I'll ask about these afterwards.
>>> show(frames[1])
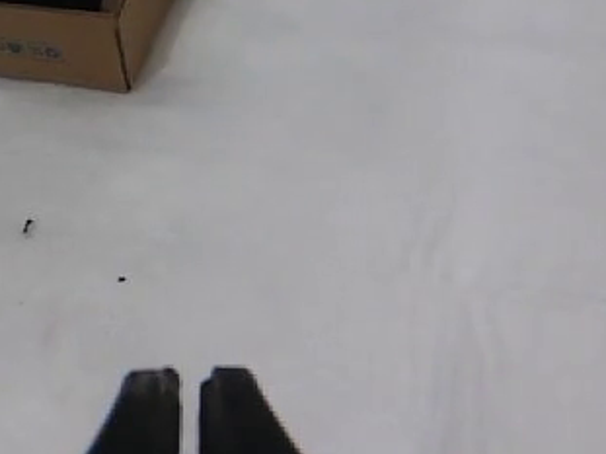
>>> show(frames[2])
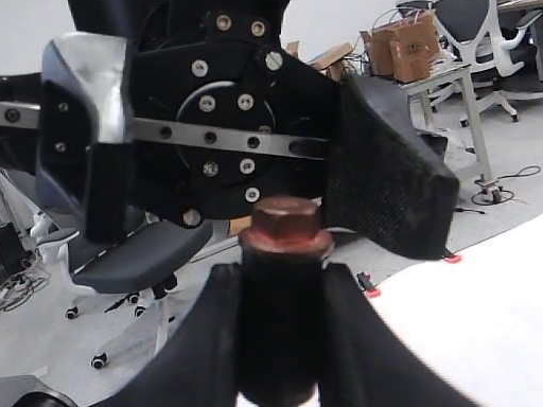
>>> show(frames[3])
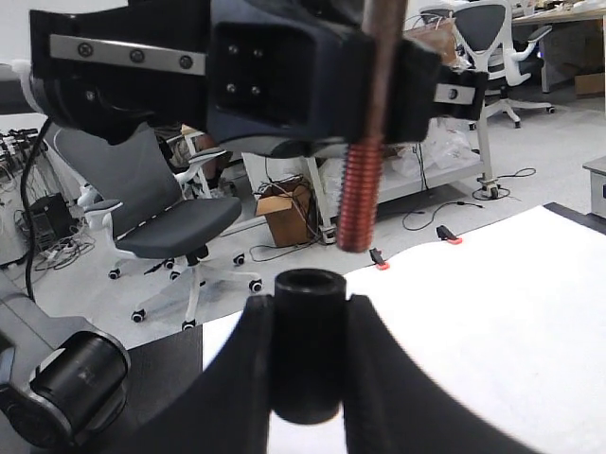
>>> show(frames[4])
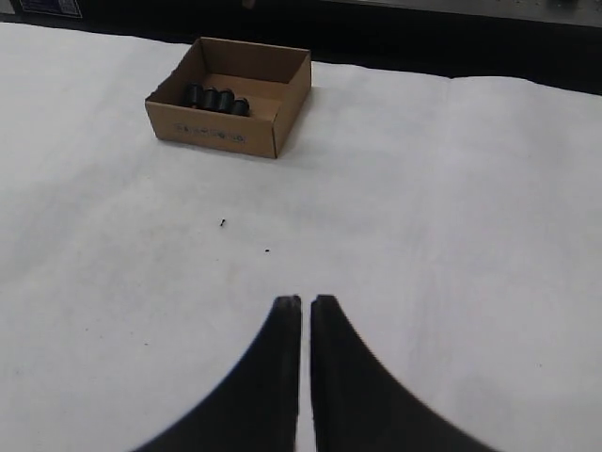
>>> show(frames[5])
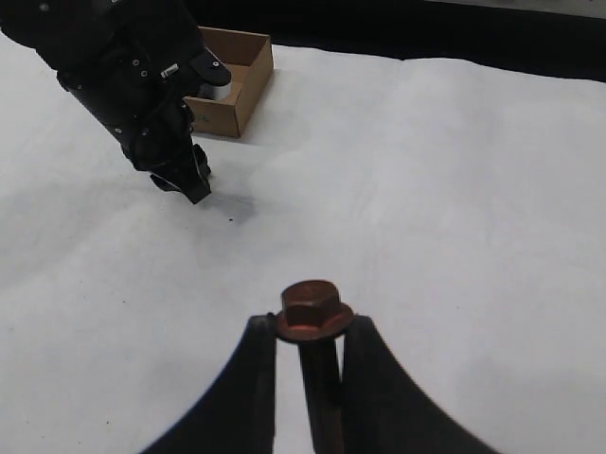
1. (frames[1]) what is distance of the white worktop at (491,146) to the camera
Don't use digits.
forty-seven centimetres
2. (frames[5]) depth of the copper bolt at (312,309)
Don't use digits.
eleven centimetres
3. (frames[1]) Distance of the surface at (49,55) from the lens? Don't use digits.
forty-eight centimetres
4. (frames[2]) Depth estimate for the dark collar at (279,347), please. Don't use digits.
eleven centimetres
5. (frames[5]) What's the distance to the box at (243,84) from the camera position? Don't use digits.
fifty-three centimetres
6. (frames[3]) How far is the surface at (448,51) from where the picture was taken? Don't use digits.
two hundred thirty-eight centimetres
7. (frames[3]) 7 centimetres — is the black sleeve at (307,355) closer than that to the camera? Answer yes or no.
no
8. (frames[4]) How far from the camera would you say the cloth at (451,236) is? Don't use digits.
forty-three centimetres
